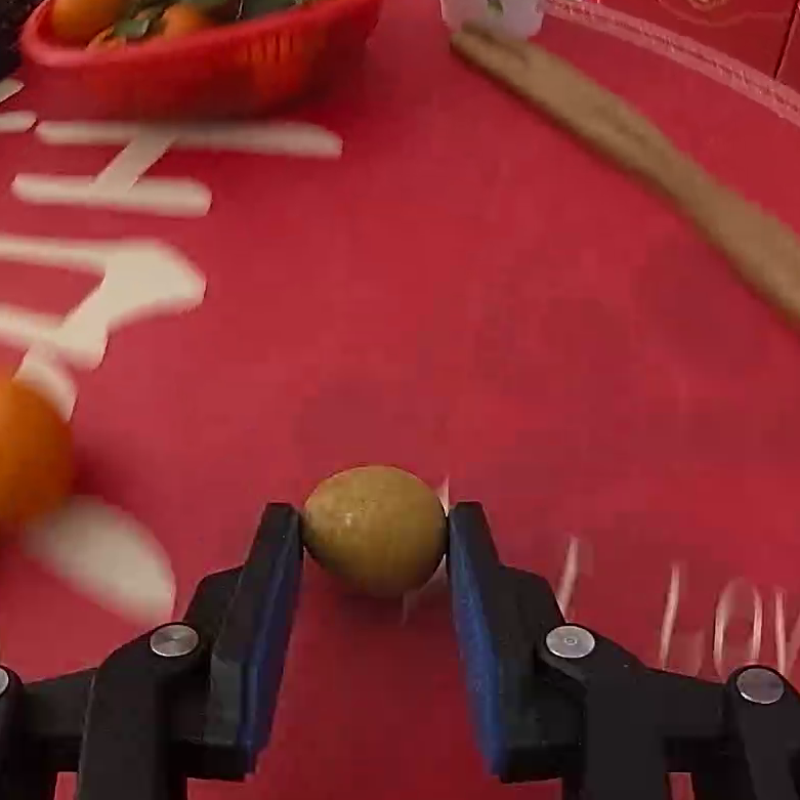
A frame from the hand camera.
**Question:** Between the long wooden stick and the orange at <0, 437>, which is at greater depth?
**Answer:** long wooden stick

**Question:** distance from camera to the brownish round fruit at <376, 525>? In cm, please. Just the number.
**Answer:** 11.1

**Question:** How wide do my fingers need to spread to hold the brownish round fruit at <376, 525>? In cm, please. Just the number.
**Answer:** 2.8

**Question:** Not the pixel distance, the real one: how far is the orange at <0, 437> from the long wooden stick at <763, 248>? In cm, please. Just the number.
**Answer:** 22.0

